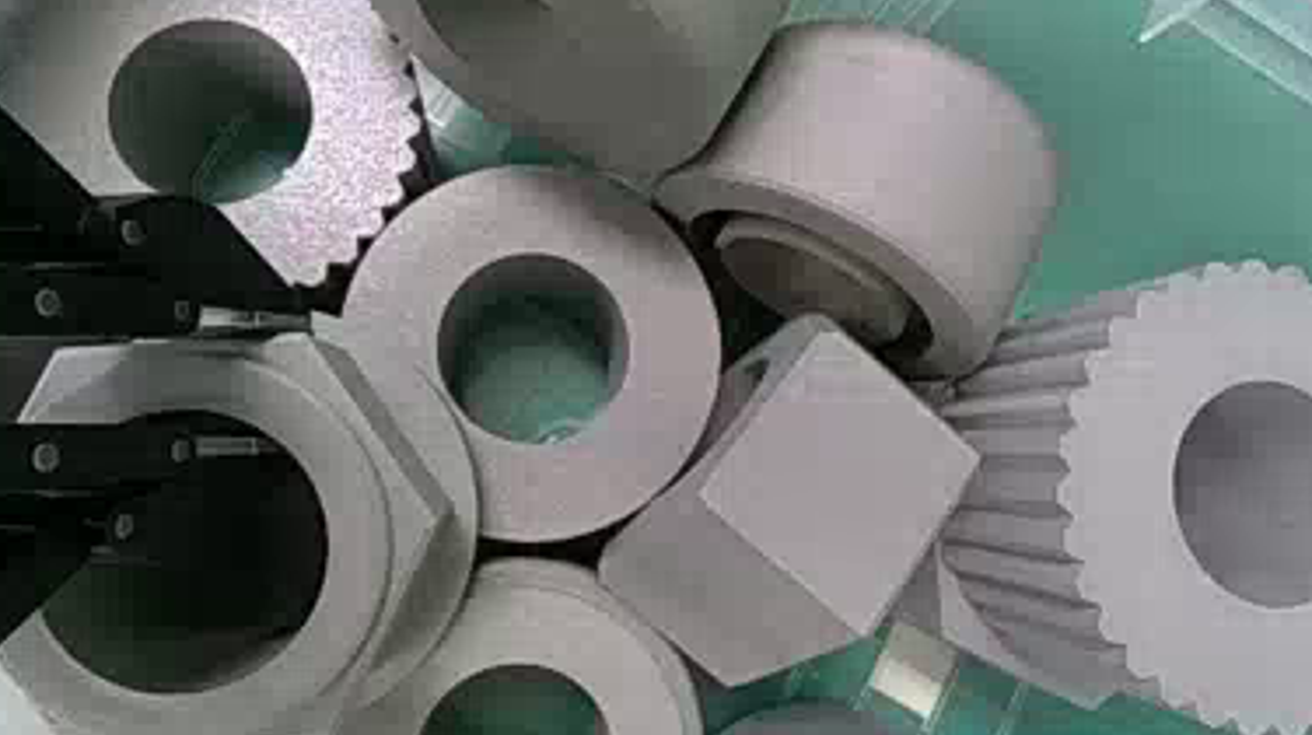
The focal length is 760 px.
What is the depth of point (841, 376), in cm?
17.0
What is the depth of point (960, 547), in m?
0.200
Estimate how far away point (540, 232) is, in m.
0.200
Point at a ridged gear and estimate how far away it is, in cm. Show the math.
Pixel: (1075, 558)
Endpoints: (1145, 285), (1145, 694)
Span in the image = 694 - 285 = 409 px
Physical span ≈ 9.0 cm
Depth = focal length * physical span / span in the image = 760 * 9.0 / 409 = 16.7 cm
